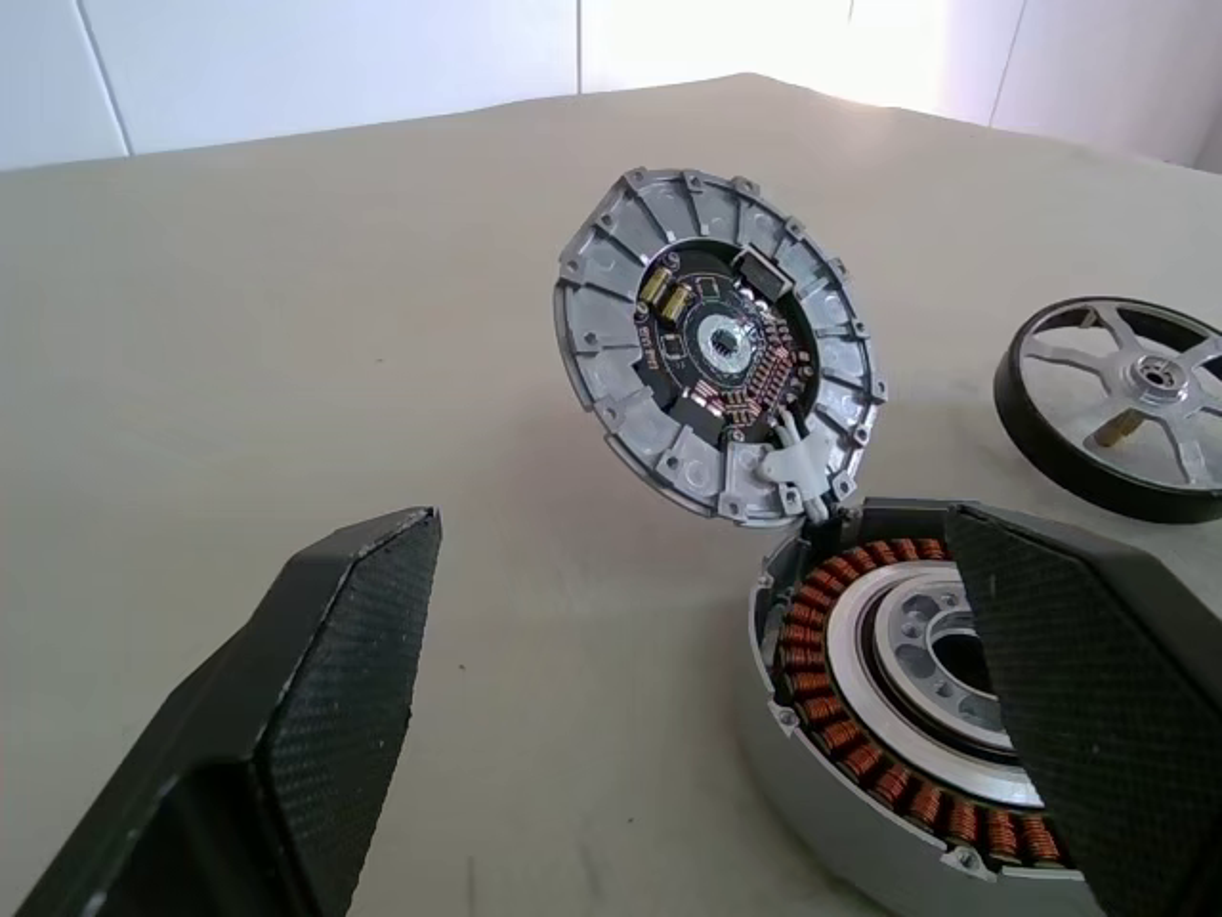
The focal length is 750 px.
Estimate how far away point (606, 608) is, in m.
0.17
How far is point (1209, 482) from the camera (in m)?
0.19
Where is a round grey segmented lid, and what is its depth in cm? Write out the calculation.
Pixel: (715, 339)
Endpoints: (588, 218), (854, 484)
Size in pixels = √((854 − 588)² + (484 − 218)²) = 376 px
Real size ≈ 7.9 cm
Depth = focal length × real size / size in pixels = 750 × 7.9 / 376 = 15.8 cm
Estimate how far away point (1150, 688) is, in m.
0.06
